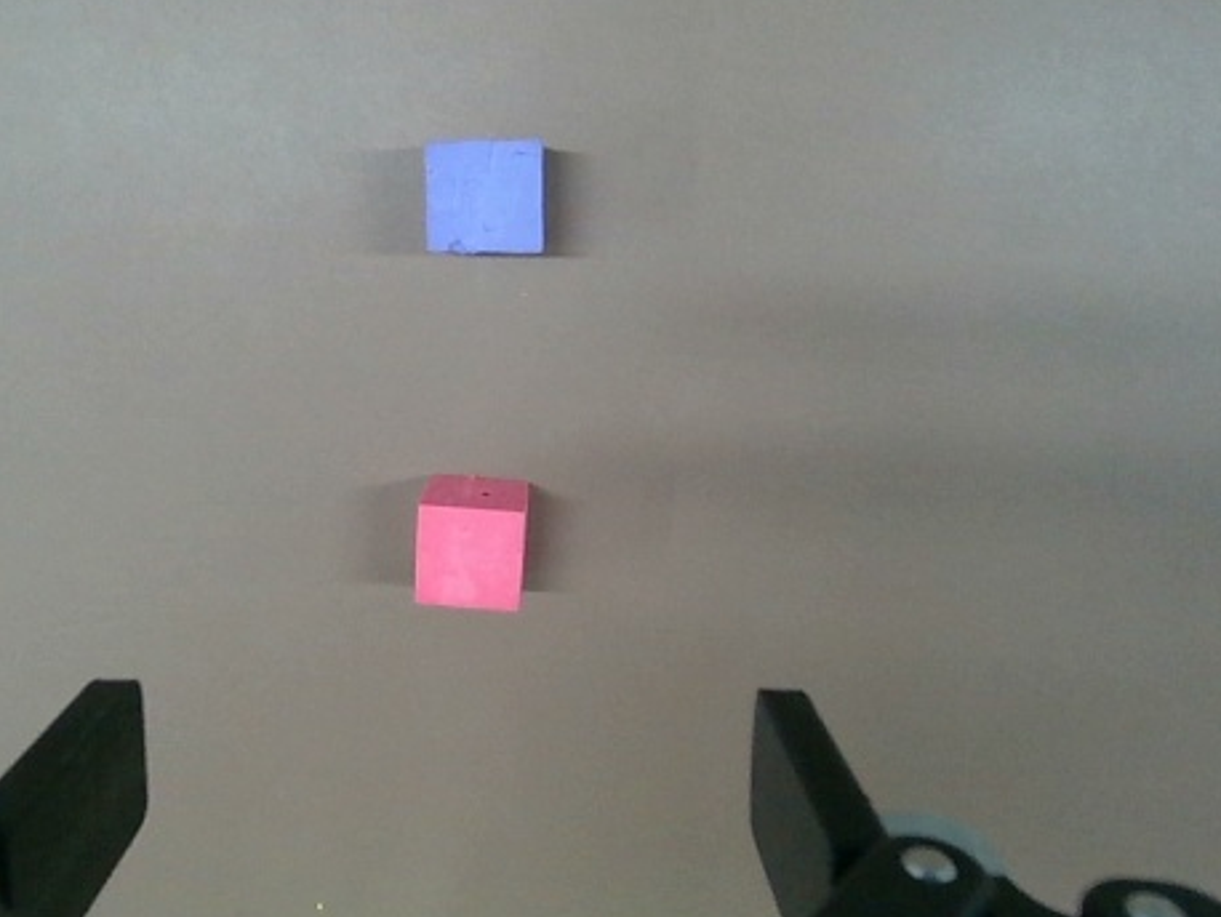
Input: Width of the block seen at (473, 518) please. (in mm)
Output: 60
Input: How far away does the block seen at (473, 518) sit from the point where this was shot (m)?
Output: 0.577
